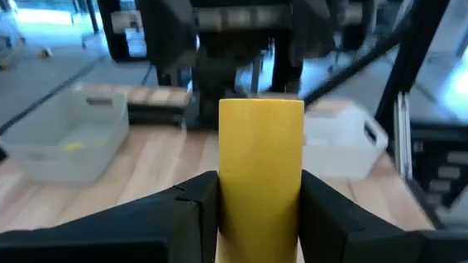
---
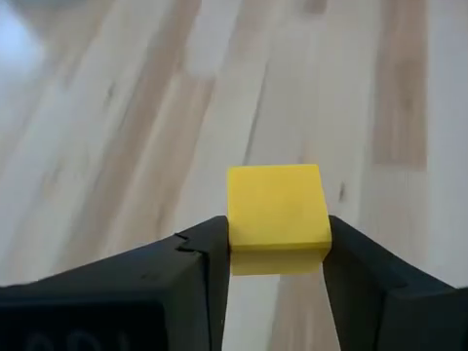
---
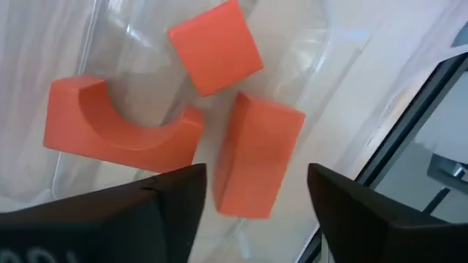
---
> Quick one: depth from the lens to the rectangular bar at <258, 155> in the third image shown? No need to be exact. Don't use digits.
One hundred nineteen millimetres
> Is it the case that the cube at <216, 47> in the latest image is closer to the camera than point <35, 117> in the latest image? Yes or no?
Yes
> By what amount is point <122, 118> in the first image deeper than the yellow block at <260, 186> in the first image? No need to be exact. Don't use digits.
Four hundred thirty millimetres
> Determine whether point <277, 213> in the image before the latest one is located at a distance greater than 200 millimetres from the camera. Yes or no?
No
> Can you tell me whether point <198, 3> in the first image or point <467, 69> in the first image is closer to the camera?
Point <198, 3> in the first image
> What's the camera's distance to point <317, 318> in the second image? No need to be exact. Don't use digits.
One hundred ninety-five millimetres
